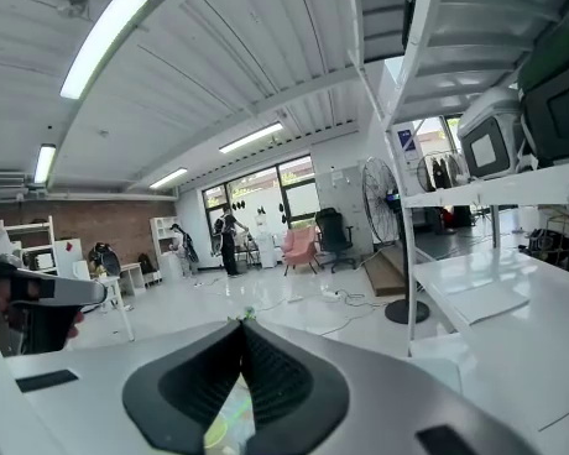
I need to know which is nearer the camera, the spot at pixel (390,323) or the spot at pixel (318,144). the spot at pixel (390,323)
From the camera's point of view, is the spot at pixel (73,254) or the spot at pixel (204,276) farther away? the spot at pixel (204,276)
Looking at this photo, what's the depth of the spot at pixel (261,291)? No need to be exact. 2.9 m
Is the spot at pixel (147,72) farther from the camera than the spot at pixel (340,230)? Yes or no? no
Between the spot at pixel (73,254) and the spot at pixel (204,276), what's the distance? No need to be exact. 3.0 m
